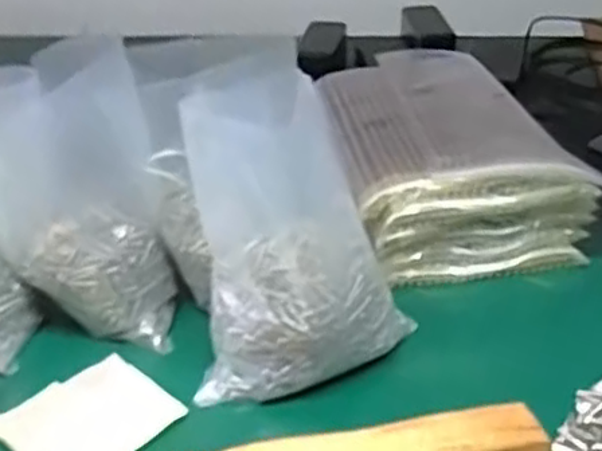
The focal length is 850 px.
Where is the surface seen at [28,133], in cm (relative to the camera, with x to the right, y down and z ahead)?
(-19.5, -6.6, 60.6)

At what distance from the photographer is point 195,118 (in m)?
0.568

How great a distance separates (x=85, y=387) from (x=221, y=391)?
0.105 meters

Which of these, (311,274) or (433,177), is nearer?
(311,274)

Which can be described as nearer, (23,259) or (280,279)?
(280,279)

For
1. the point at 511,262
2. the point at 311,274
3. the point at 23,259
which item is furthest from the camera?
the point at 511,262

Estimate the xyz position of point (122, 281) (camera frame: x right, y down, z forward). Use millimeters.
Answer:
(-138, 43, 656)

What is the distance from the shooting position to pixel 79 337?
70.3 centimetres

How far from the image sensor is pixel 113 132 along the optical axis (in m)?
0.652

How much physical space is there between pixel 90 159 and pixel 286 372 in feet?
0.739

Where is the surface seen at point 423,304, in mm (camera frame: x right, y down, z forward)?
(109, 70, 749)

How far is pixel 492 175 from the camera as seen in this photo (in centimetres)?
69.1

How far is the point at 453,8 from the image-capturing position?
85.75 inches

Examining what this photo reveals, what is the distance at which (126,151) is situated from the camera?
2.186 ft

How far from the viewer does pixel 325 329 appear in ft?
1.930

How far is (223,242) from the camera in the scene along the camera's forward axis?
612mm

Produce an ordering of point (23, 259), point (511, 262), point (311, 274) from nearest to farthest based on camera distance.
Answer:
point (311, 274), point (23, 259), point (511, 262)

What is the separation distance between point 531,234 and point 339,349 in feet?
0.713

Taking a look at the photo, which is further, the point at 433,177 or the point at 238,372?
the point at 433,177

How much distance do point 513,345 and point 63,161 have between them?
409 millimetres

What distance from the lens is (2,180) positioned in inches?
23.83

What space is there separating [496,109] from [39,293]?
0.432 metres

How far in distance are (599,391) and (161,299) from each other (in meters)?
0.341
